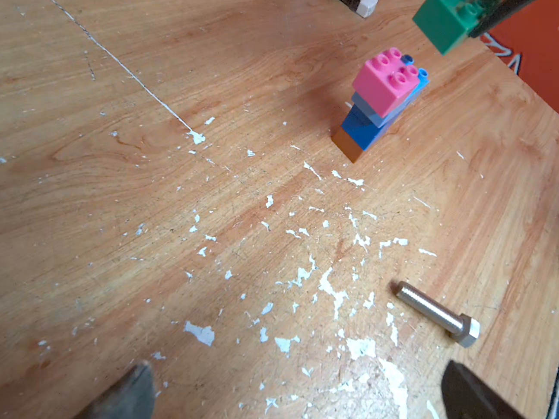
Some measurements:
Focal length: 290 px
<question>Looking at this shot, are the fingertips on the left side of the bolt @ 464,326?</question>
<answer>Yes</answer>
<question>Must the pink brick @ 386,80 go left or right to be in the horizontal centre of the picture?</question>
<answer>Left</answer>
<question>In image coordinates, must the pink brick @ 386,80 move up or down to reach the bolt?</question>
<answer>Down</answer>
